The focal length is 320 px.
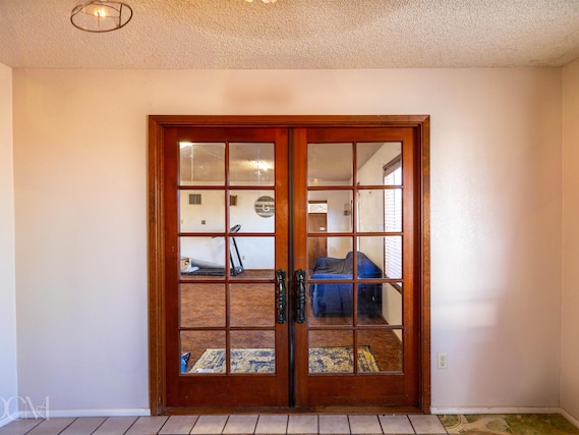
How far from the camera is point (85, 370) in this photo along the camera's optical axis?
7.24 feet

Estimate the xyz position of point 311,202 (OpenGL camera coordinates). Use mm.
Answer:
(159, 108, -2248)

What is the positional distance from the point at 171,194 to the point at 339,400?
74.1 inches

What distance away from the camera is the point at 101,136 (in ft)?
7.26

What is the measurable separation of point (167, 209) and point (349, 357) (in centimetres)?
167

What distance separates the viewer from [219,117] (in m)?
2.19

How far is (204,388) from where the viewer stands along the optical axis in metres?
2.26

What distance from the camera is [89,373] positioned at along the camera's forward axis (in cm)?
221

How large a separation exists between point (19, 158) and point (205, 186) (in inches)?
50.3

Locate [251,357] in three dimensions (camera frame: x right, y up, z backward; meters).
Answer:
(-0.27, -1.01, -2.29)

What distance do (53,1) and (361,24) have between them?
1539 millimetres

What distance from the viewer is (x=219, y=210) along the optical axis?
2.25 meters

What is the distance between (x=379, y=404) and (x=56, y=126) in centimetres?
297

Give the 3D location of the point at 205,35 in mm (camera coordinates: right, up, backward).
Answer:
(-483, 1042, -1821)

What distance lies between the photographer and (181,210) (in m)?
2.26

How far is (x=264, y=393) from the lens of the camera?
2.25 metres

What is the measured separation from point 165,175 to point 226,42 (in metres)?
0.97

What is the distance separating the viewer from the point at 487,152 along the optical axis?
2.18 metres
